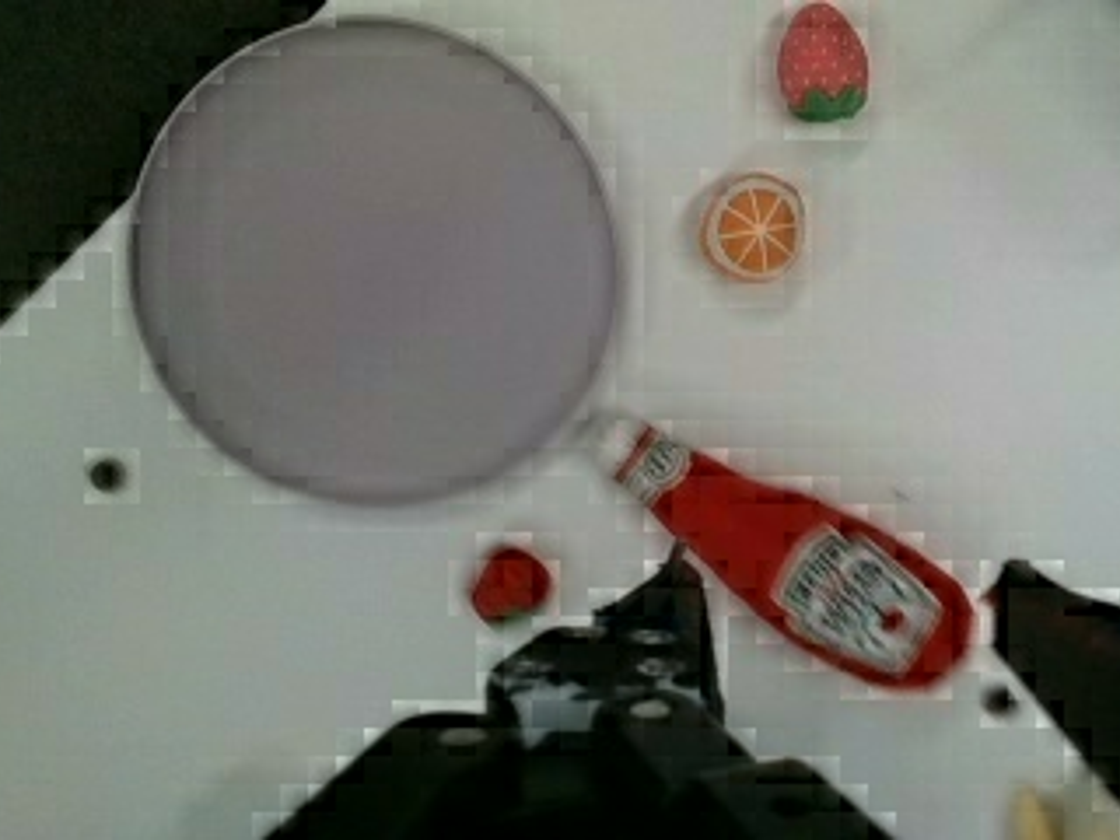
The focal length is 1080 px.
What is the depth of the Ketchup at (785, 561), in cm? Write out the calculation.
Physical size ≈ 19.2 cm
Edge pixels: (618, 477), (968, 653)
Apparent size = sqrt((968 - 618)^2 + (653 - 477)^2) = 392 px
Distance from the camera = focal length * physical size / apparent size = 1080 * 19.2 / 392 = 52.9 cm
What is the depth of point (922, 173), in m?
0.584
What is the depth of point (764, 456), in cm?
57.4
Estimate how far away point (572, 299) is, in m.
0.561
